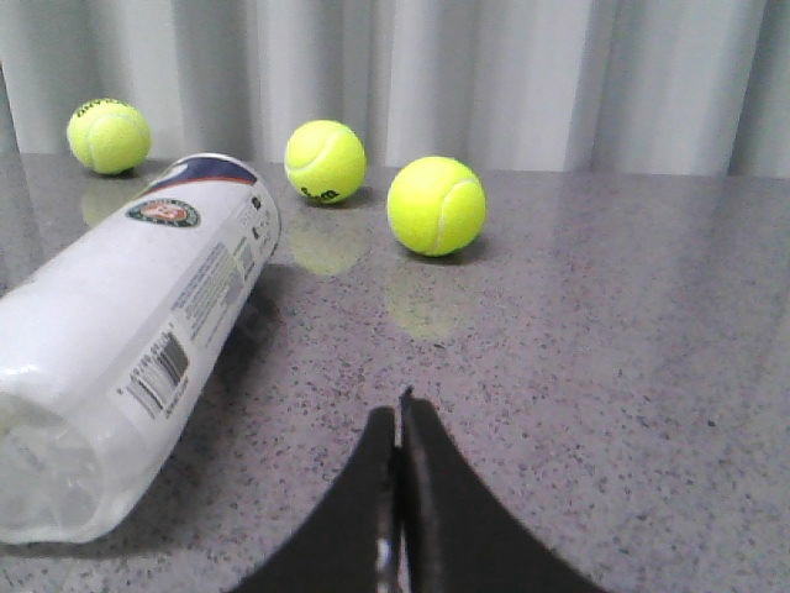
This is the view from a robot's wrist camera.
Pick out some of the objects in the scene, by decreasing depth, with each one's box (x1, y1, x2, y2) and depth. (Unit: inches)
yellow tennis ball: [67, 98, 152, 174]; 20.9 in
yellow tennis ball: [284, 120, 367, 204]; 19.1 in
yellow tennis ball: [388, 156, 486, 257]; 15.3 in
white cylindrical bottle: [0, 154, 280, 544]; 7.3 in

